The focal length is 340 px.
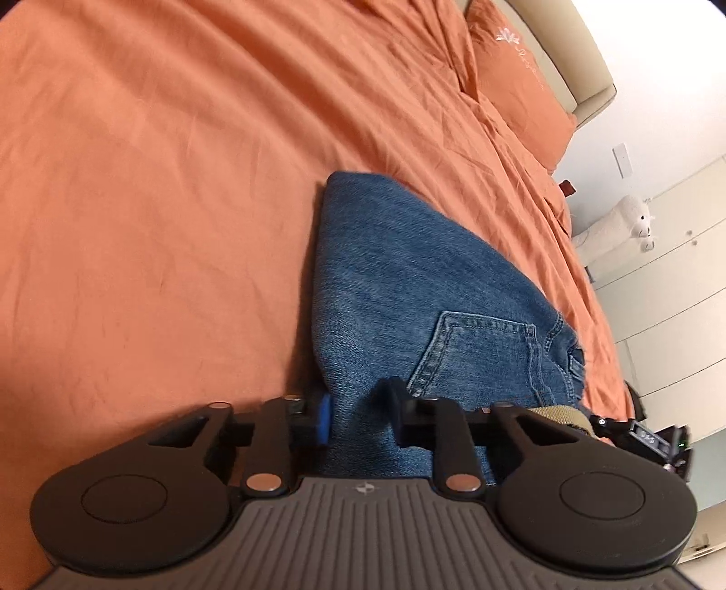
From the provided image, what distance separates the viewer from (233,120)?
161mm

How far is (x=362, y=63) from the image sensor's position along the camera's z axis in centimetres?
33.2

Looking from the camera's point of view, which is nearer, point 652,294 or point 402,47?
point 402,47

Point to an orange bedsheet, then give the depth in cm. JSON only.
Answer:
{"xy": [159, 204], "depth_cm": 11.7}

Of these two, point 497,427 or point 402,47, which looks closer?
point 497,427

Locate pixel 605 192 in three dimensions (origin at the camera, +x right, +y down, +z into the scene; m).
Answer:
(1.585, -0.760, 1.717)

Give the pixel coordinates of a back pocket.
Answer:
[477, 358]

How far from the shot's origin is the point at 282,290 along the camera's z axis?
0.15m

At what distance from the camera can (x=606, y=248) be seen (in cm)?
159.8

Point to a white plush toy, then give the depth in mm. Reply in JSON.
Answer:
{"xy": [630, 226], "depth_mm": 1441}

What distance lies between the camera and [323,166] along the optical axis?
202 mm

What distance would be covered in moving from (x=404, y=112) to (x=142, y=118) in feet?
0.89

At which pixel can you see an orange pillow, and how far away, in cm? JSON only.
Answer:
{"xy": [517, 86], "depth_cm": 80.1}

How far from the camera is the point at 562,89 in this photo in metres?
1.03

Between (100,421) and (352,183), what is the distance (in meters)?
0.17

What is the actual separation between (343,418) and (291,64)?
0.787 feet

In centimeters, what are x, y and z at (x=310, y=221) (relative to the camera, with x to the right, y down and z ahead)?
(-2.9, -4.6, 17.7)

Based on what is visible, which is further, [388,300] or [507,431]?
[388,300]

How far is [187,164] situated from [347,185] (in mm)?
88

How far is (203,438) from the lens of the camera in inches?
2.91

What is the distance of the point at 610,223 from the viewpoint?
152.9 centimetres
